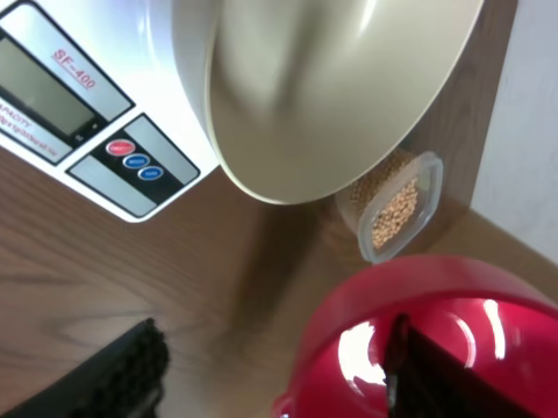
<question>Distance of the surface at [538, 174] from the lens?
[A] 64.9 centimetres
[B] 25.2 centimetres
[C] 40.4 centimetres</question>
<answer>A</answer>
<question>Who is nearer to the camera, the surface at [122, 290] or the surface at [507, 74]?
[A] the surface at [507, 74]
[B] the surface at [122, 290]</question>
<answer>B</answer>
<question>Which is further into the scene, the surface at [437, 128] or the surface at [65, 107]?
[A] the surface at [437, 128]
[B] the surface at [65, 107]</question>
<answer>A</answer>
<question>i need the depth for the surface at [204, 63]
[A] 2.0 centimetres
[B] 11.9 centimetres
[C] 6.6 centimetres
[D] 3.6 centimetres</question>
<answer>B</answer>
